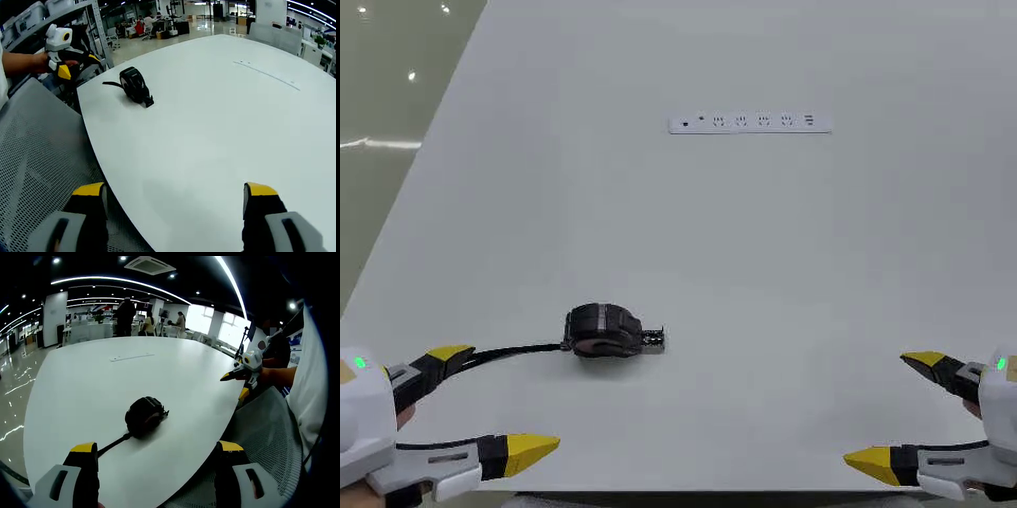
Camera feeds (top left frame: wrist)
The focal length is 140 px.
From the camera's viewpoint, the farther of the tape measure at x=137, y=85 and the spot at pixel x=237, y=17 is the spot at pixel x=237, y=17.
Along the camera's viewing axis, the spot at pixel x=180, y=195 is 0.187 metres out.
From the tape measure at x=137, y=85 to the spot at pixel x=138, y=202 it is 0.257 metres.
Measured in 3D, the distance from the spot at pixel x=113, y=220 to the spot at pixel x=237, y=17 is 6.996 metres.
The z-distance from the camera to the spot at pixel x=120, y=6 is 4.106 metres.
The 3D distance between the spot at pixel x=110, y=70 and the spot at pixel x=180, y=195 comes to 0.628 metres.
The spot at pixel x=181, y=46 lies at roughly 0.707 metres from the camera.
